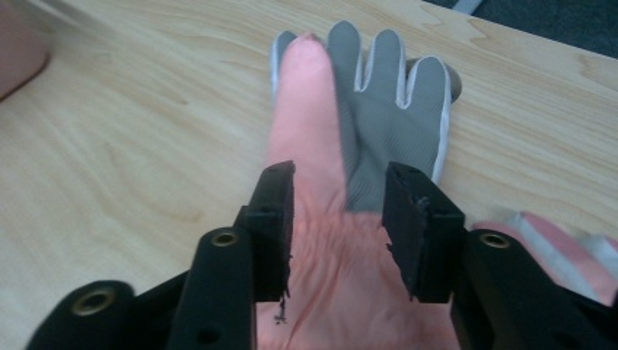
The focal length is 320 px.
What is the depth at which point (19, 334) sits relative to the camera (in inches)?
6.56

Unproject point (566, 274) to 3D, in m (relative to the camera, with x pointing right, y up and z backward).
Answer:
(0.101, -0.039, -0.124)

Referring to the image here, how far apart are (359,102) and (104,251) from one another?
0.563 ft

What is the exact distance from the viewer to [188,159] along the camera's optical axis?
0.691 ft

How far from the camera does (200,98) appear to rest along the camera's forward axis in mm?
236

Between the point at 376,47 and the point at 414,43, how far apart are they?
60 millimetres

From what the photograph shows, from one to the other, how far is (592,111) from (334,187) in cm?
18.8

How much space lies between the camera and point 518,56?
0.753 ft

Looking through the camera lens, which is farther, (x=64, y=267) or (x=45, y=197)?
(x=45, y=197)

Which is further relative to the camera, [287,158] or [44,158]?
[44,158]

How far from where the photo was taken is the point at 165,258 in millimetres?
179

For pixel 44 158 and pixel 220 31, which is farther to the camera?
pixel 220 31

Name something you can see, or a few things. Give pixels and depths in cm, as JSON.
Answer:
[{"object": "pink glove", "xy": [314, 110], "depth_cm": 15.7}, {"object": "grey glove", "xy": [386, 102], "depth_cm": 18.0}]

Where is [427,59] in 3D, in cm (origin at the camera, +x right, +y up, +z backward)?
(7.5, 7.3, -19.9)

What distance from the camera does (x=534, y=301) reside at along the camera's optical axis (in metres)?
0.05

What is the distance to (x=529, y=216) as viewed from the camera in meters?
0.15

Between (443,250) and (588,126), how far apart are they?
19.6 centimetres

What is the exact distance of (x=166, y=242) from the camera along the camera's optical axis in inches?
7.25
